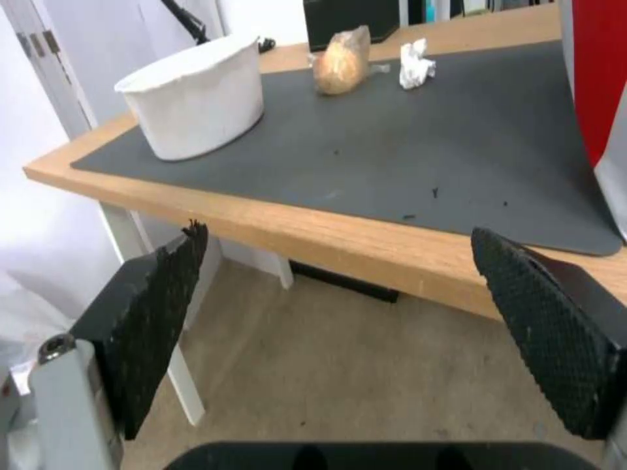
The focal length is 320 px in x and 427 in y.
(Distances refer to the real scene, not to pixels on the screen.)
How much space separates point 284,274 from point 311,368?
1.283ft

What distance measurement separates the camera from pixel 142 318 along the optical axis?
8.4 cm

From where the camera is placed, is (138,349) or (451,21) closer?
(138,349)

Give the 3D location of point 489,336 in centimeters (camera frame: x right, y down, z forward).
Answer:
(60.6, 26.9, 109.0)

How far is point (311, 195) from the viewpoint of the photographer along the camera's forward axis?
33.5 centimetres

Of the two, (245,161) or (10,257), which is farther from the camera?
(10,257)

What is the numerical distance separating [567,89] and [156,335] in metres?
0.461

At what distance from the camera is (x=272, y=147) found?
44.0 centimetres

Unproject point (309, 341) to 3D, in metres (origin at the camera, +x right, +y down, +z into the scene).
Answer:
(-0.018, 0.321, 1.247)

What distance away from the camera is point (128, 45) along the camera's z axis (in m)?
1.157

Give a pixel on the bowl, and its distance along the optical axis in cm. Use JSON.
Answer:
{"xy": [196, 98], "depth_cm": 42.5}

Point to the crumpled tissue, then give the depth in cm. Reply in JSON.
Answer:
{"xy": [415, 66], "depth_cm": 45.7}

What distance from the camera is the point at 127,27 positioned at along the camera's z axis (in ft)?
3.761

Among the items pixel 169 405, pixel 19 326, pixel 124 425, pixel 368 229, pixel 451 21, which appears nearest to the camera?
pixel 124 425

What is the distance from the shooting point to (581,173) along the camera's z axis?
256 millimetres

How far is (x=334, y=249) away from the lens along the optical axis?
0.272 metres

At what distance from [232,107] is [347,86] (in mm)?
184

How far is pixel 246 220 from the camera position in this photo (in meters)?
0.332

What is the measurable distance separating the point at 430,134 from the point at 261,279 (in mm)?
1271
